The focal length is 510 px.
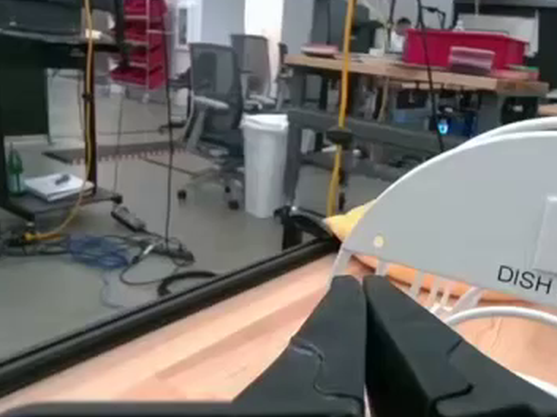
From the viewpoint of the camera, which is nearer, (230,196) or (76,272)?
(76,272)

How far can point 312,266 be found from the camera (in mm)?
676

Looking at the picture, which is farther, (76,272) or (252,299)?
(76,272)

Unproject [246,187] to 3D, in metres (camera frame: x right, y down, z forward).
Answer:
(-0.197, -0.133, 3.263)

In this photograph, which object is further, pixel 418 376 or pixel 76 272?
pixel 76 272

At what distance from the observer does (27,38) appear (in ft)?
7.820

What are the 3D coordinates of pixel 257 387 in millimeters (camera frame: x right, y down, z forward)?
(-2, 22, 62)

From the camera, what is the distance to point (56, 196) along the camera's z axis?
2760 millimetres

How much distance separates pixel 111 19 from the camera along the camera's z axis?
2.655 meters

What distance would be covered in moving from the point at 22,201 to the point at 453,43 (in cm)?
230.2

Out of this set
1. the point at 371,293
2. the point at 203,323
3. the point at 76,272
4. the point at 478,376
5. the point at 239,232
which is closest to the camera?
the point at 478,376

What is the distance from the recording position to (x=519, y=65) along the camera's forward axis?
257.8 centimetres

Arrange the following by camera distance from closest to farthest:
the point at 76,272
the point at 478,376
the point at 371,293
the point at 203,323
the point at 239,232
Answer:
the point at 478,376, the point at 371,293, the point at 203,323, the point at 76,272, the point at 239,232

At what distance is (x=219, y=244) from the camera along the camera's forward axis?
2.790 m

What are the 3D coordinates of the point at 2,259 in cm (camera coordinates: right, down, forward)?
(-123.4, 23.2, 238.4)

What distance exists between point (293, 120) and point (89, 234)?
128.2 centimetres

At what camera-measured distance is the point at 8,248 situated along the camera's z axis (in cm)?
247.6

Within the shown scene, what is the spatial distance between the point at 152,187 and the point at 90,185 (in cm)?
77.6

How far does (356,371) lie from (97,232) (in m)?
2.880

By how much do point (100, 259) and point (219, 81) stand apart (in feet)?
4.940

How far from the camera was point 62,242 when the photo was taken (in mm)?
2614

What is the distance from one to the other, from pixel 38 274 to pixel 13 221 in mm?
578

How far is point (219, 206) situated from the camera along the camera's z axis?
341.6 cm
